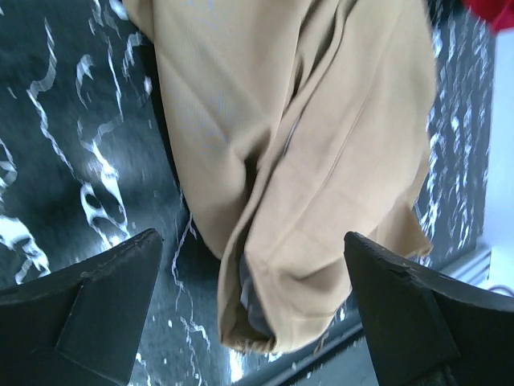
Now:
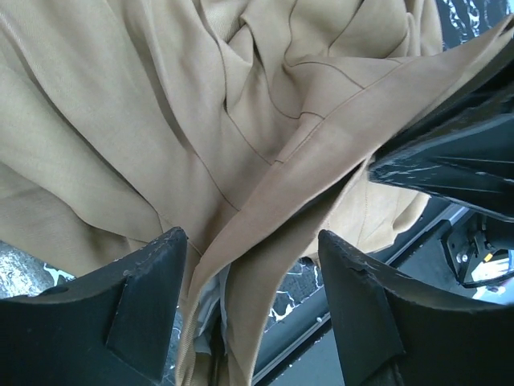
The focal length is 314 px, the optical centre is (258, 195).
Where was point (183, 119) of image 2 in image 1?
[288, 175]
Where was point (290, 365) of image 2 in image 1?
out of view
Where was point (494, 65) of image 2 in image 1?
moved
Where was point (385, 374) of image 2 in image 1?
on the gripper
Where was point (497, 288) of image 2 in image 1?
hidden
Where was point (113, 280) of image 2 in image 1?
on the gripper
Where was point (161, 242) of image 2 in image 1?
on the gripper
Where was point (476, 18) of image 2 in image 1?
[468, 148]
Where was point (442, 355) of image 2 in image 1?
on the gripper
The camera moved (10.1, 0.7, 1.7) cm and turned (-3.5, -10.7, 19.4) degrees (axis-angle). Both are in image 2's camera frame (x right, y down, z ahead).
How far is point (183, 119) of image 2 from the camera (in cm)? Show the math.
Match in image 1: (288, 175)
Lens distortion: small
Without the rotation = (288, 175) rotated by (3.5, 10.7, -19.4) degrees = (336, 136)
Disparity in x = 336 − 183 = 153 px
Pixels from centre = 336 − 258 = 78 px
Depth = (focal length × move right − pixels from centre × move ahead) / disparity = (314 × 10.1 − 78 × 1.7) / 153 = (3171.4 − 132.6) / 153 = 3038.8 / 153 = 19.9 cm
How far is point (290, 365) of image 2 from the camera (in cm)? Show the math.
Match in image 1: out of view, so can't triangulate
Depth ≈ 29.3 cm
